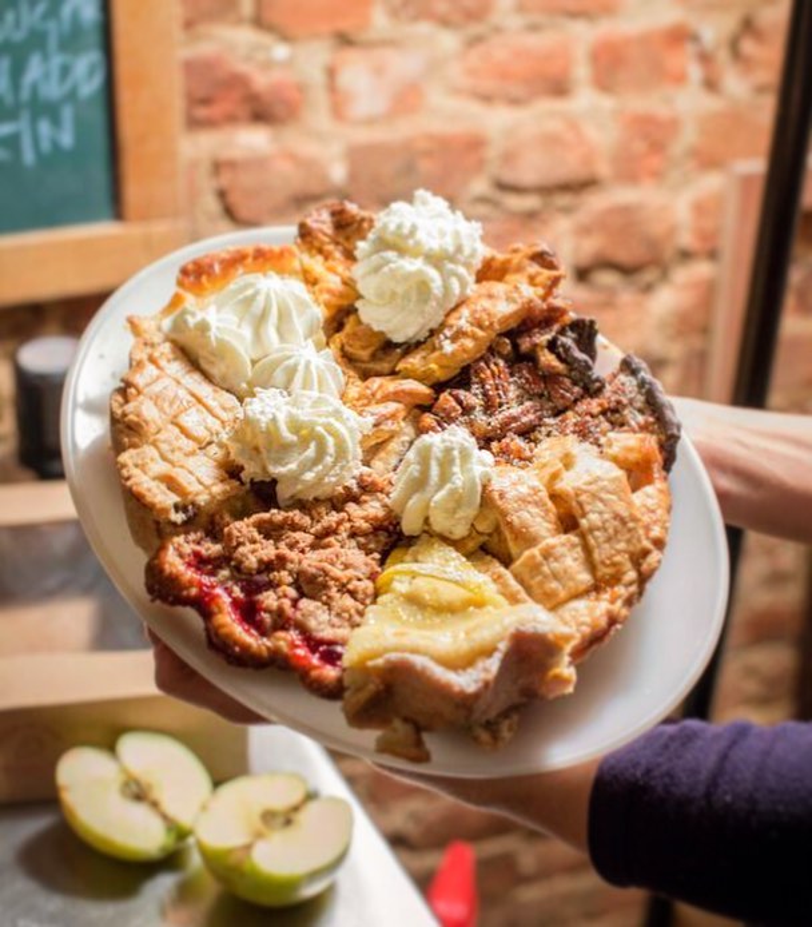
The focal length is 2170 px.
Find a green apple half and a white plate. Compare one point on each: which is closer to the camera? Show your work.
Green apple half: at (132, 795), depth ≈ 105.2 cm
White plate: at (275, 693), depth ≈ 82.8 cm
Compare the depths: 82.8 < 105.2
Answer: white plate
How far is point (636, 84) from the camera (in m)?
1.342
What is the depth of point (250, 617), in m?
0.837
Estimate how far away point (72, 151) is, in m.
1.215
